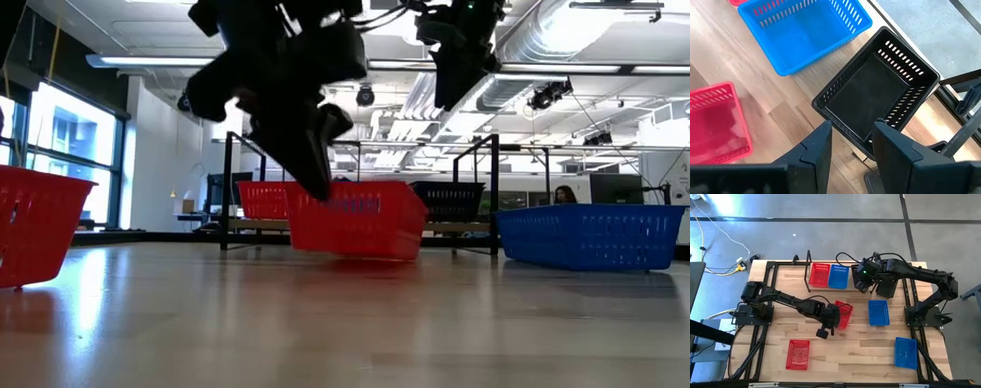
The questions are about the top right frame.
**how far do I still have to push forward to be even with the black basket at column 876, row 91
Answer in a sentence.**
Counting only the direction the gripper points, the black basket at column 876, row 91 is ahead of the jaw tips by 0.191 metres.

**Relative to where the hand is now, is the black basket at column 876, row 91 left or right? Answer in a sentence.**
With the gripper as reference, the black basket at column 876, row 91 sits to the right.

